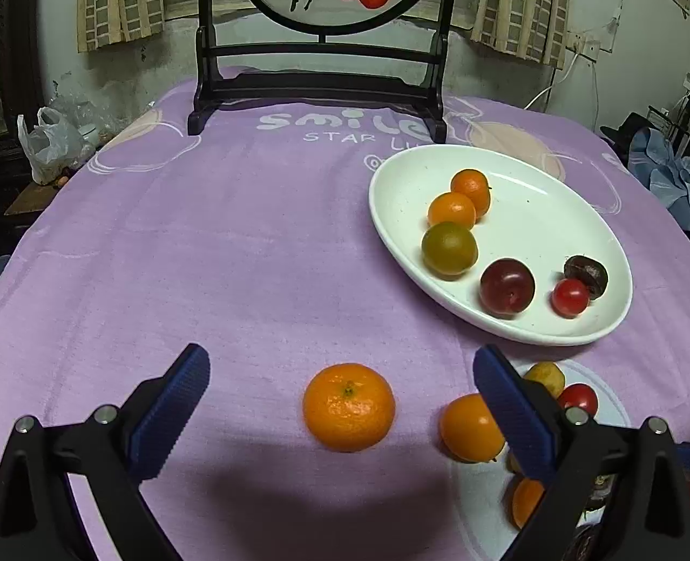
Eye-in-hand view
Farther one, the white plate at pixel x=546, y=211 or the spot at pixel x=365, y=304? The white plate at pixel x=546, y=211 is farther.
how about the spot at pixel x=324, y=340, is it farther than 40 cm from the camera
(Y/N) N.
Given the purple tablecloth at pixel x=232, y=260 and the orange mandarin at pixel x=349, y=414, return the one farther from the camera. I'd go with the purple tablecloth.
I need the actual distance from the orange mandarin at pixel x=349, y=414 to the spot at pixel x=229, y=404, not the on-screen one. About 7.0 cm apart.
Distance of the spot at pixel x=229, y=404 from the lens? It's roughly 16.6 cm from the lens.
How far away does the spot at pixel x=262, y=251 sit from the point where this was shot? Close to 24.5 cm.
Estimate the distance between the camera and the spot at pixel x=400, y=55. The depth is 38.2 cm.
